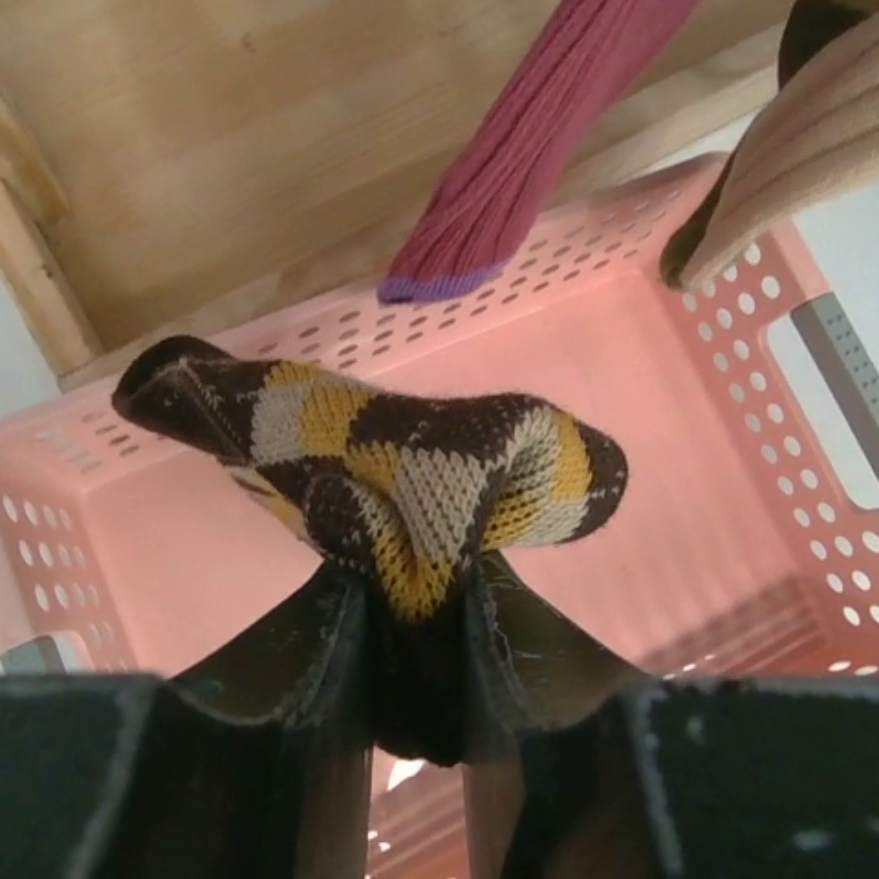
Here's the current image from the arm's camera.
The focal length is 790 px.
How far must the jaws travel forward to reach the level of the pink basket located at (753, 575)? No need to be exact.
4 inches
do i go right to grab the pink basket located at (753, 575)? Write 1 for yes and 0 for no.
1
